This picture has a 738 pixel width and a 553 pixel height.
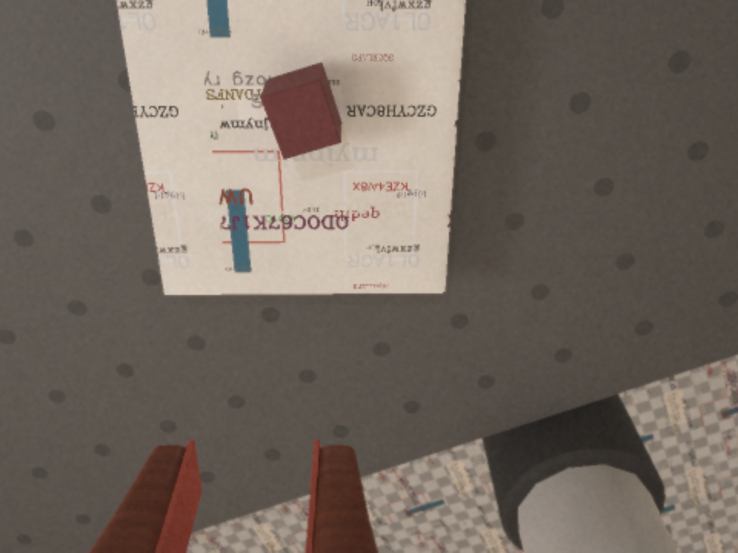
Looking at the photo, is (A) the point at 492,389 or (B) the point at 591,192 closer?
(B) the point at 591,192

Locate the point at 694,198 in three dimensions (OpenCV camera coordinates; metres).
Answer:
(0.145, -0.035, 0.317)

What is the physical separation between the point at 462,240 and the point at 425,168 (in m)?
0.06

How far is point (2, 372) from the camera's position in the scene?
35.7 cm

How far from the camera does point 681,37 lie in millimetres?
282

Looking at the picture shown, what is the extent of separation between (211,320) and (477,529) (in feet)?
4.74

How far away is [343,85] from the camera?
26.2 cm

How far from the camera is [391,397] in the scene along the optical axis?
371 millimetres

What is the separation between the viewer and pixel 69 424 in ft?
1.23

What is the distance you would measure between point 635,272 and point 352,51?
17.3 centimetres

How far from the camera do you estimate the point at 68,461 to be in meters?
0.39

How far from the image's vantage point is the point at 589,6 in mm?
275

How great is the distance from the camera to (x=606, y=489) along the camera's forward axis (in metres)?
0.36

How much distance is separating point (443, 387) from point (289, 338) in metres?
0.08

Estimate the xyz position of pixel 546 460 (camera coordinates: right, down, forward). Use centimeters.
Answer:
(9.3, 9.6, 37.3)
